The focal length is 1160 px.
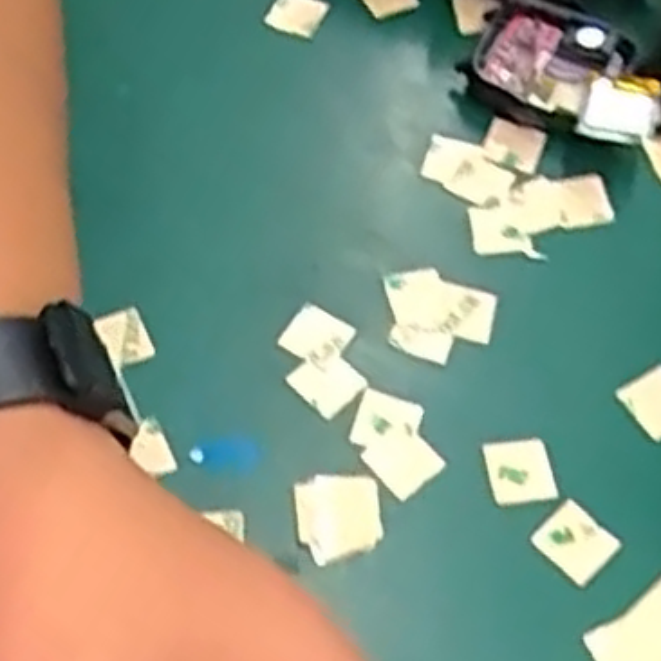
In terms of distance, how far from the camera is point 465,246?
1.065 ft

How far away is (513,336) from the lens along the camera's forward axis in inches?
12.31

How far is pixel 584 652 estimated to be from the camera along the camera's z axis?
272mm

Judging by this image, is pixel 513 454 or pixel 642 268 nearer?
pixel 513 454

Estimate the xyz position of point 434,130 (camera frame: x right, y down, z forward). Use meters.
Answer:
(0.029, -0.058, 0.345)

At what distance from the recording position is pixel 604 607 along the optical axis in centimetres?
27.8

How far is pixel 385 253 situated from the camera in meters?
0.32

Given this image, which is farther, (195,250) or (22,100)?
(195,250)

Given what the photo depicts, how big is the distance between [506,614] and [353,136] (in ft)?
0.47

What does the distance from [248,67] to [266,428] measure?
0.397 feet

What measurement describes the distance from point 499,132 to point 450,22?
46mm

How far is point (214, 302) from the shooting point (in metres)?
0.31

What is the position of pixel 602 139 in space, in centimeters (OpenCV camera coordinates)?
(7.4, -5.2, 33.4)

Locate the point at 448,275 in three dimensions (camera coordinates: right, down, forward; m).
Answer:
(0.031, -0.015, 0.320)

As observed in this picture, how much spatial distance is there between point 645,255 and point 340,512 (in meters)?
0.12

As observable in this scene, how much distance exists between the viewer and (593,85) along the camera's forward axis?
338mm

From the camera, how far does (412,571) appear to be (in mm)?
278

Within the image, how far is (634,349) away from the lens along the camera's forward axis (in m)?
0.31

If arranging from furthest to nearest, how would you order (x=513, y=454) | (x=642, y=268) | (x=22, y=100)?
(x=642, y=268)
(x=513, y=454)
(x=22, y=100)

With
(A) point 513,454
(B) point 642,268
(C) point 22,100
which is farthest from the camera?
(B) point 642,268

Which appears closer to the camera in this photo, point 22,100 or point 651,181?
point 22,100

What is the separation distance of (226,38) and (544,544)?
181mm
